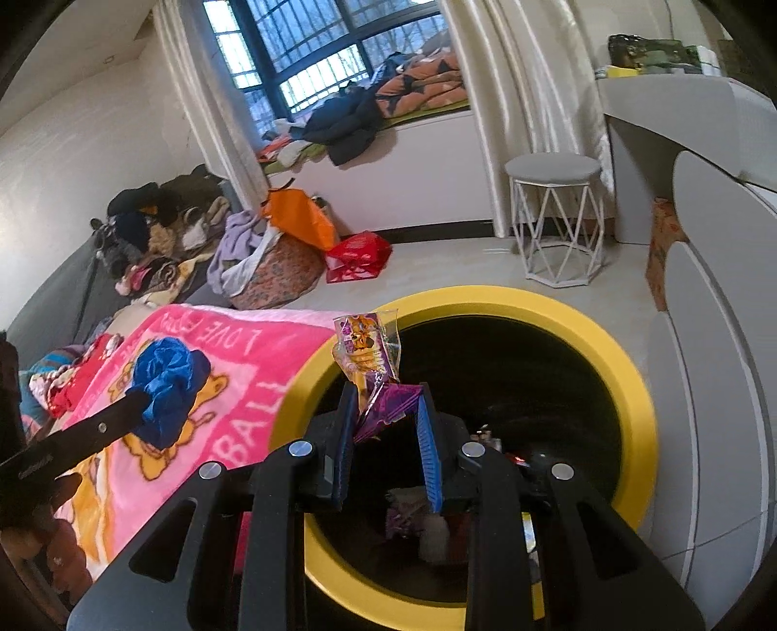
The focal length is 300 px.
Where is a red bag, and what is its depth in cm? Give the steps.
Position in the image: (357, 255)
Opposite edges: (325, 259), (391, 253)
Size in pixels = √((391 - 325)² + (259 - 253)²) = 66 px
Real size ≈ 35.1 cm
Depth = focal length × real size / size in pixels = 300 × 35.1 / 66 = 159.5 cm
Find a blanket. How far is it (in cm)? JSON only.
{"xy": [233, 359], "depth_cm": 37.7}
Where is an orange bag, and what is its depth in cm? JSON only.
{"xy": [301, 219], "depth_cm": 146.2}
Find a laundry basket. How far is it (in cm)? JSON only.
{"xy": [272, 272], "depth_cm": 140.6}
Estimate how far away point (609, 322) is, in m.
0.767
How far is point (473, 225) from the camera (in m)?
1.392
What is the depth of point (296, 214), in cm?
143.7
